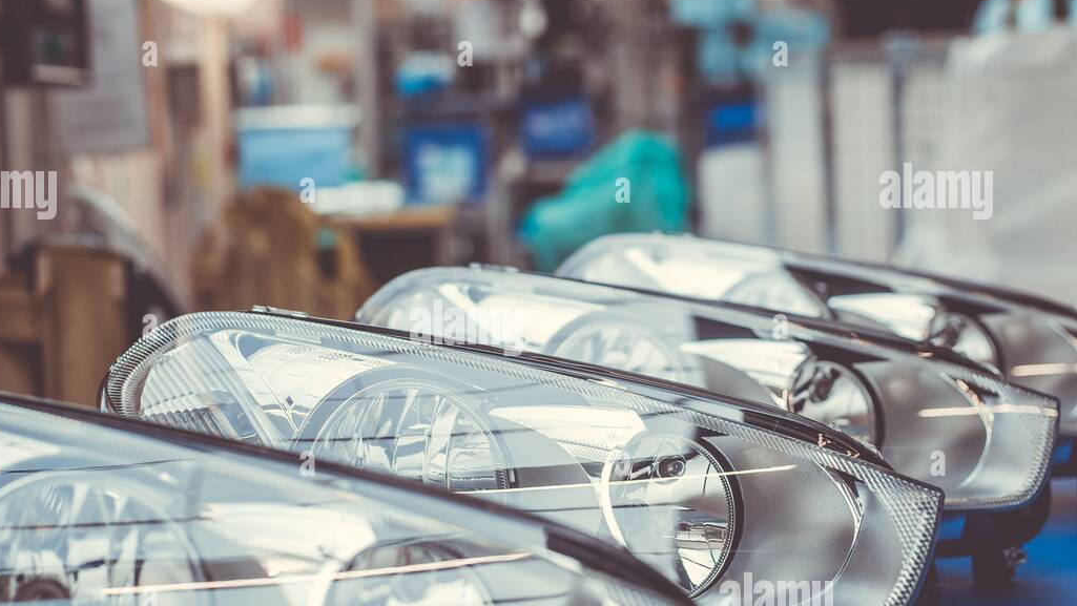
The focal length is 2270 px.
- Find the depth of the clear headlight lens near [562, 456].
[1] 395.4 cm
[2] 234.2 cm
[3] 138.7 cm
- 3
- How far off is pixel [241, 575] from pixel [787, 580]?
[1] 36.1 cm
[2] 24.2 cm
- 1
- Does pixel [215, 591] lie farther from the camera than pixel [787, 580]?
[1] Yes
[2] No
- 2
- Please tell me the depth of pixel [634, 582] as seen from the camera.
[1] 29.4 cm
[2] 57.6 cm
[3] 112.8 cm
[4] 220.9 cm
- 3
